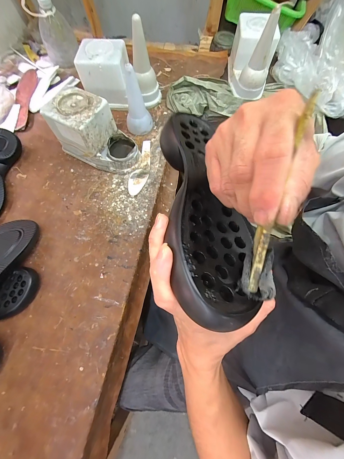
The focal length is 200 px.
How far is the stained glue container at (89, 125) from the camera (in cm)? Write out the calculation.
Edges: (62, 89), (121, 174)
Actual size ≈ 24.2 cm
Size in pixels = sqrt((121 - 62)^2 + (174 - 89)^2) = 103 px
Distance from the camera = focal length * actual size / size in pixels = 200 * 24.2 / 103 = 47.0 cm
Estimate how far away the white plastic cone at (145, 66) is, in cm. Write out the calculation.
Edges: (132, 16), (156, 105)
Actual size ≈ 23.3 cm
Size in pixels = sqrt((156 - 132)^2 + (105 - 16)^2) = 92 px
Distance from the camera = focal length * actual size / size in pixels = 200 * 23.3 / 92 = 50.7 cm
